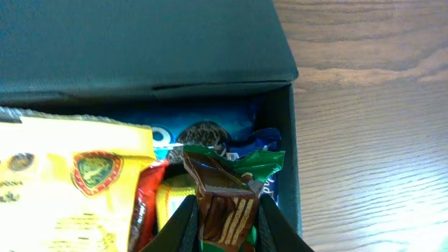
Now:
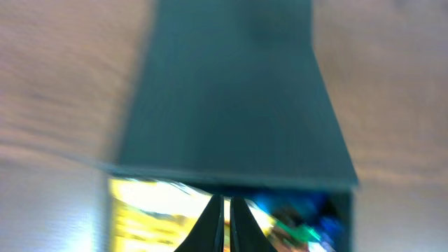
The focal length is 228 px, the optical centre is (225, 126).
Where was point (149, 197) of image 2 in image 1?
out of view
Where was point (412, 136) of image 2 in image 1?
[386, 25]
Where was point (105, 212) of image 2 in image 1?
out of view
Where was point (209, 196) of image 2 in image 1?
[55, 118]
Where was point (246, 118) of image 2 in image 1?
[120, 0]
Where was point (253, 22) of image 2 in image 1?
out of view
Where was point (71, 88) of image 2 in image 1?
out of view
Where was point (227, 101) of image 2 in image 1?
out of view
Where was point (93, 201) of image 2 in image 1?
out of view
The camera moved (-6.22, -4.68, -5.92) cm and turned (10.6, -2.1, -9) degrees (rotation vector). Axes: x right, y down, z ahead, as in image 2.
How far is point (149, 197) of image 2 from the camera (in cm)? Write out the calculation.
Match in image 1: out of view, so can't triangulate
Estimated depth ≈ 16.1 cm
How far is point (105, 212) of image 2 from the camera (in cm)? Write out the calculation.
Match in image 1: out of view, so can't triangulate
Estimated depth ≈ 22.0 cm
